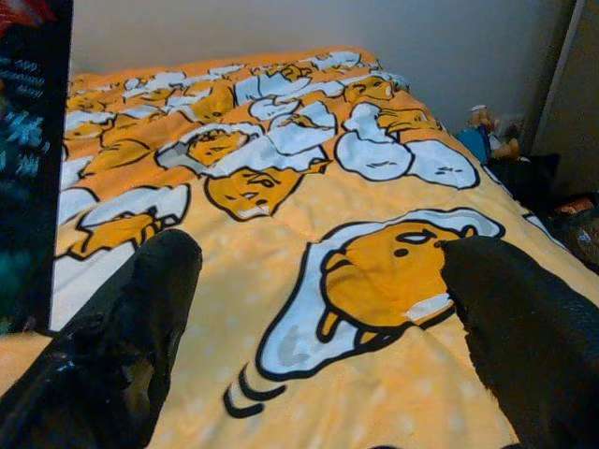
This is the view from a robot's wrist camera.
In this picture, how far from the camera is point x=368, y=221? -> The camera is 39.9 cm from point x=368, y=221.
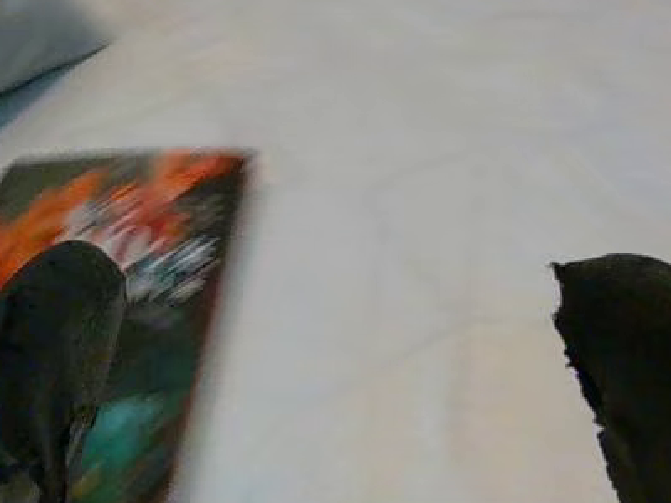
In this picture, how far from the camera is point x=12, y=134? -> The camera is 41.4 cm from point x=12, y=134.
